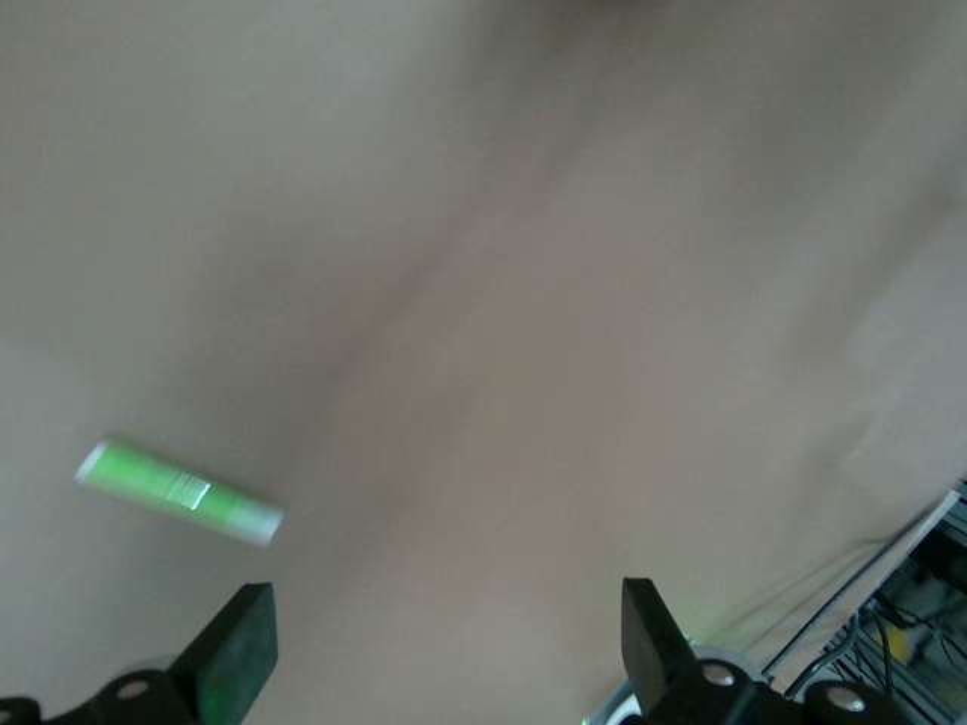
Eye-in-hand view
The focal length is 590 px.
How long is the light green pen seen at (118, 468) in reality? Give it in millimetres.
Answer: 135 millimetres.
